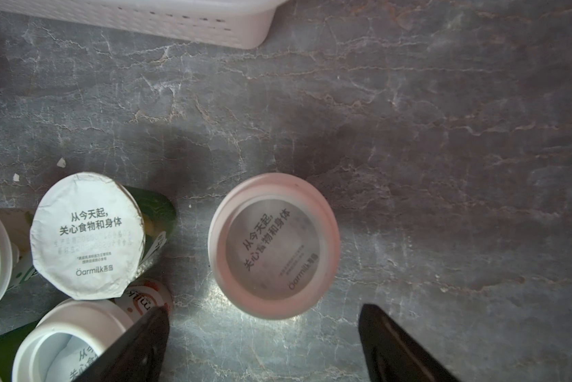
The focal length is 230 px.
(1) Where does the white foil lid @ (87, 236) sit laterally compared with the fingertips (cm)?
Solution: 10.6 left
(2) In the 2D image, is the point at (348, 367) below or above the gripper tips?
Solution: Below.
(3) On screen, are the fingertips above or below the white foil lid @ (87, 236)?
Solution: Below.
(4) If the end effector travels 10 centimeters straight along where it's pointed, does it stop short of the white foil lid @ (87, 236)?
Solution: Nope.
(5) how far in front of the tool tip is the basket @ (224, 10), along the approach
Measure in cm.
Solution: 4.7
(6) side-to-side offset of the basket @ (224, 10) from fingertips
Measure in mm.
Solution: 15 left
